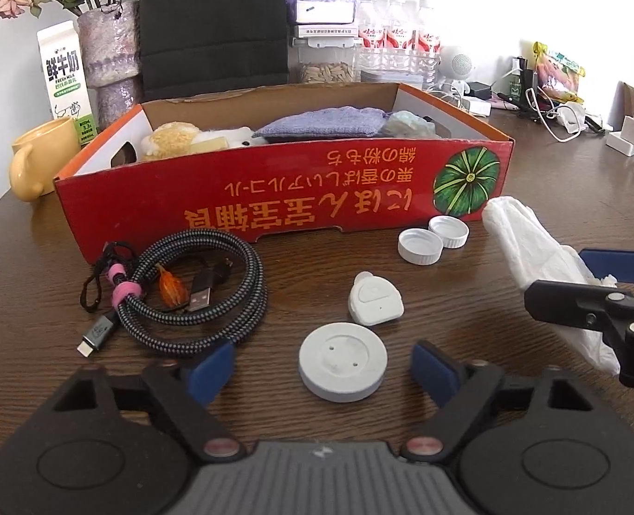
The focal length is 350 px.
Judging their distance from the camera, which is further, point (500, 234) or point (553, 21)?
point (553, 21)

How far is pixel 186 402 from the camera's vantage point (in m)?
0.07

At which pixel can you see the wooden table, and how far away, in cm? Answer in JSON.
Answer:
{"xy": [488, 276], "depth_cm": 21.0}

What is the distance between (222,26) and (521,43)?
0.70 meters

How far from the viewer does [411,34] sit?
0.57 metres

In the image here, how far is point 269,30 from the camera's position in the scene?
48.0 centimetres

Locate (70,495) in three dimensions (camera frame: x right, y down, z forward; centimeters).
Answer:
(-4.2, 4.0, 3.6)

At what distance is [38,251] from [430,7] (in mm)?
766

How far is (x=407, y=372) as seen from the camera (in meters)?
0.16

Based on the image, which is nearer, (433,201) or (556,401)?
(556,401)

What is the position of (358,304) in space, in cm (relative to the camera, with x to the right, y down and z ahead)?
(2.1, 2.4, 17.5)

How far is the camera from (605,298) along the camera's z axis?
10.4 cm

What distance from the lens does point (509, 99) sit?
678mm

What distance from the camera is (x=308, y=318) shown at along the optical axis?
7.27 inches

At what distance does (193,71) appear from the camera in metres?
0.50

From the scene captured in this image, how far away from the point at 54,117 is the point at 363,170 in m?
0.55

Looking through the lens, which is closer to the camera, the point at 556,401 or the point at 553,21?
the point at 556,401

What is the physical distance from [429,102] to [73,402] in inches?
15.12

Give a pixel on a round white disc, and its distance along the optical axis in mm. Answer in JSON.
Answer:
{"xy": [344, 363], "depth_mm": 151}
